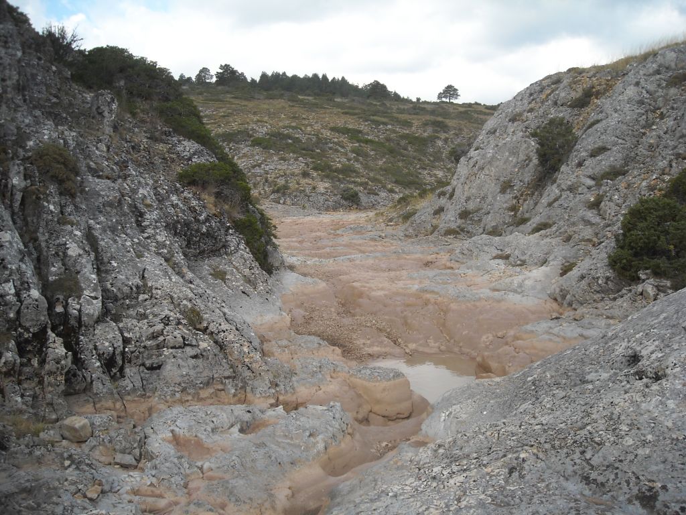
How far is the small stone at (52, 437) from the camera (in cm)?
653.9
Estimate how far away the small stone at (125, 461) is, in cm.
655.9
